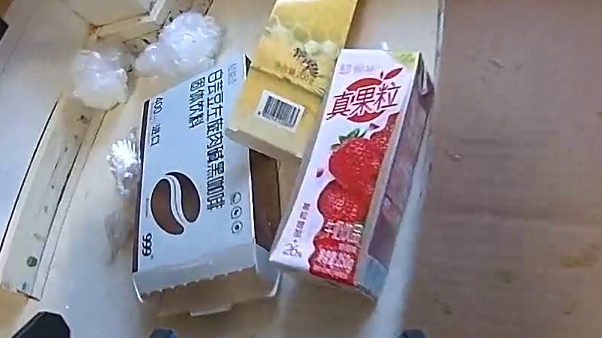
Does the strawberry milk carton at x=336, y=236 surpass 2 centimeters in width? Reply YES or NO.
YES.
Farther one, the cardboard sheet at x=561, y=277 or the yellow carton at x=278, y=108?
The yellow carton.
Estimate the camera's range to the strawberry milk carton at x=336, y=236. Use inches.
9 inches.
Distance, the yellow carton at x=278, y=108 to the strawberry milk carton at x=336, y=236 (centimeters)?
8 centimeters.
